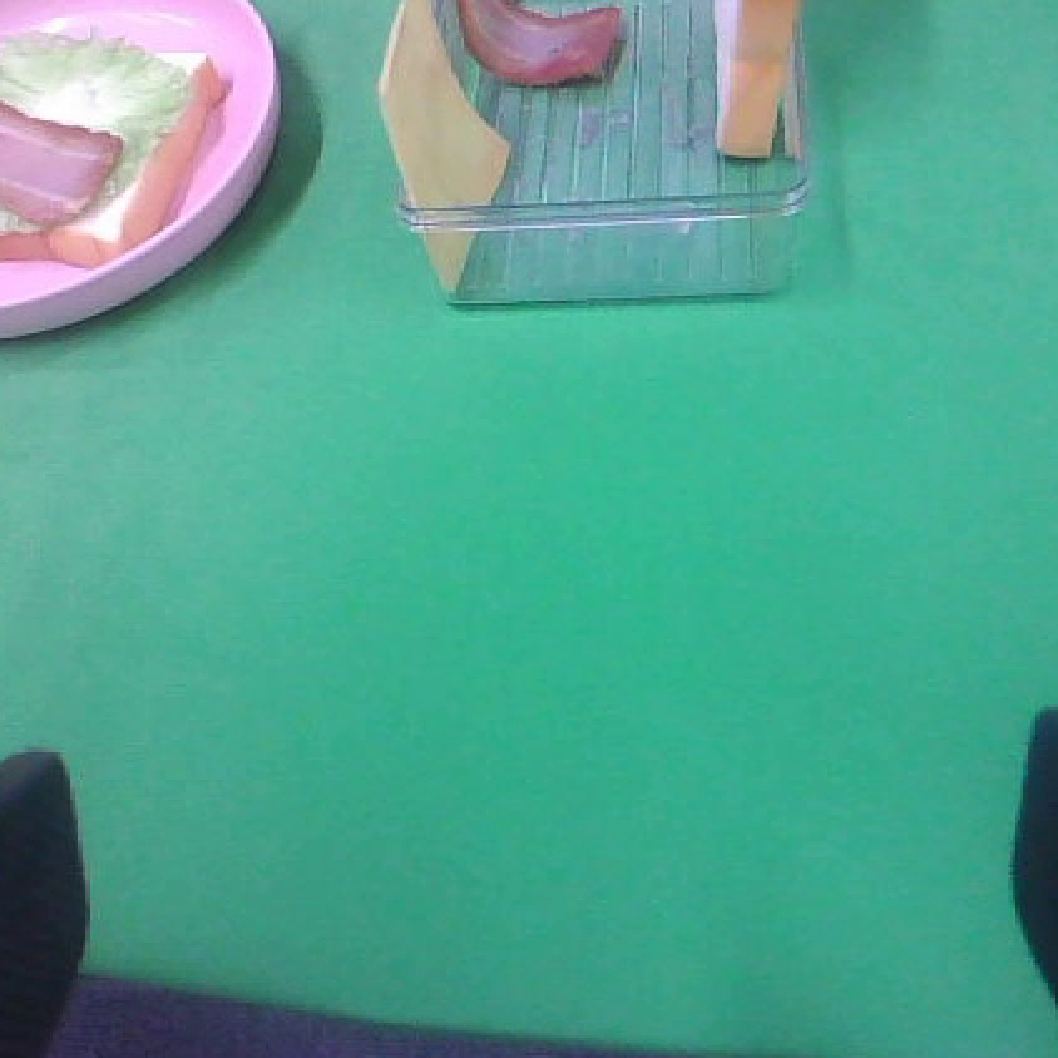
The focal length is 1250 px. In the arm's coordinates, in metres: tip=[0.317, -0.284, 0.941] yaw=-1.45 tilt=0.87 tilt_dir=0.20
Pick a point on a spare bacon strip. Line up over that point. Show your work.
Spare bacon strip: at (535, 33)
Spot straight below the gripper: (583, 1044)
Gap right in the image ≈ -0.012 m
Gap up in the image ≈ 0.377 m
Image right, in the arm's axes = (cos(yaw), sin(yaw)) = (cos(-1.45), sin(-1.45)) = (0.121, -0.993)
Image up, in the arm's axes = (-sin(yaw), cos(yaw)) = (0.993, 0.121)
Move = gap right × image right + gap up × image up = -0.012 × (0.121, -0.993) + 0.377 × (0.993, 0.121) = (0.373, 0.058) m
New position = tip + move = (0.317, -0.284) + (0.373, 0.058) = (0.690, -0.226) m
Length of the move = √(0.373² + 0.058²) = 0.377 m
Lined up before moving (within 0.02 m)? 0.377 ≥ 0.02, so no
